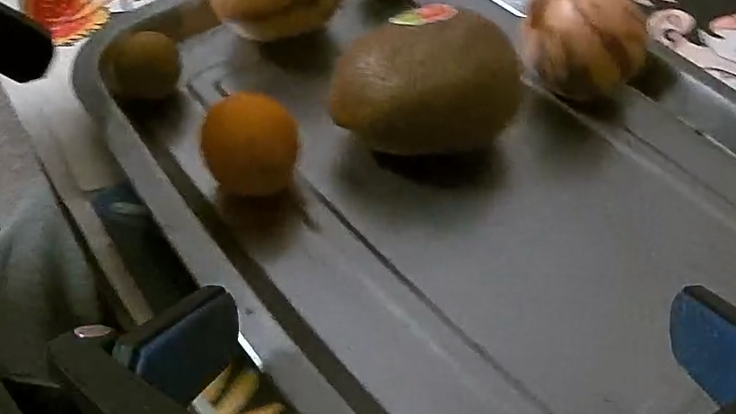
please estimate depth for the small orange at pixel x=249, y=133
Answer in a sentence.
Its depth is about 0.204 m.
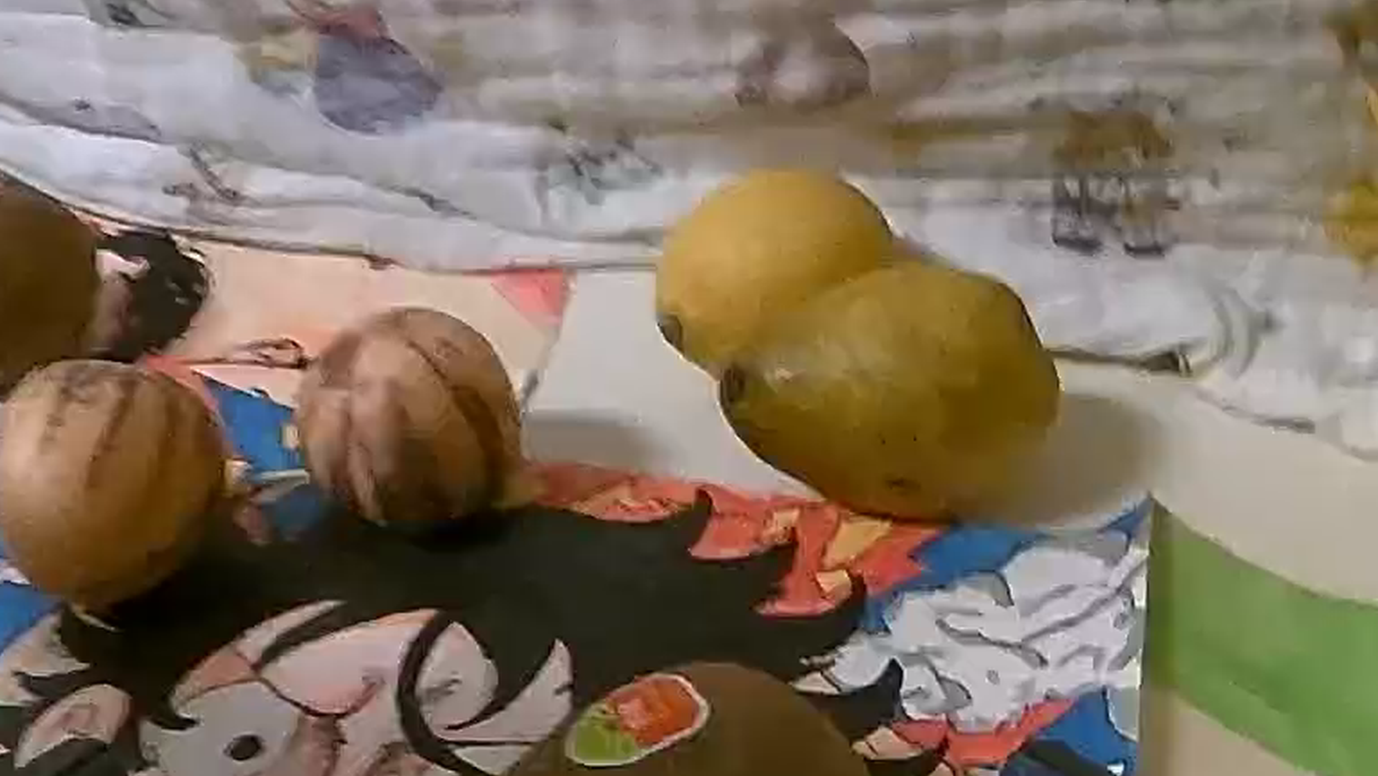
please estimate depth for the striped melon at pixel x=404, y=418
Answer in a sentence.
Its depth is about 0.282 m.
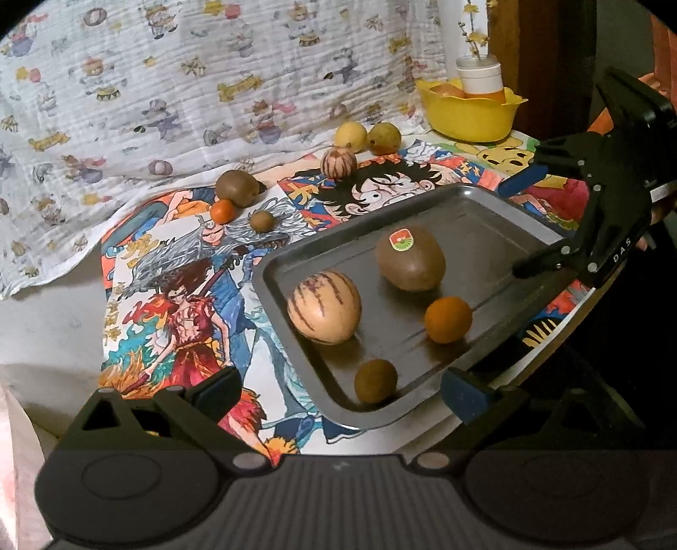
please estimate depth for the small orange-brown fruit at pixel x=447, y=316
Answer in a sentence.
Its depth is about 0.211 m.
